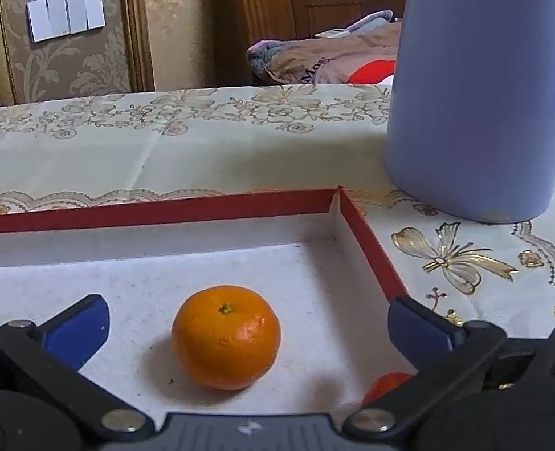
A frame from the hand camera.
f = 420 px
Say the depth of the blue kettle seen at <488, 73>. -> 231 millimeters
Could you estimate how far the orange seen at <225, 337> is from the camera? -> 152 millimeters
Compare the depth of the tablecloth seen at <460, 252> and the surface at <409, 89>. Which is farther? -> the surface at <409, 89>
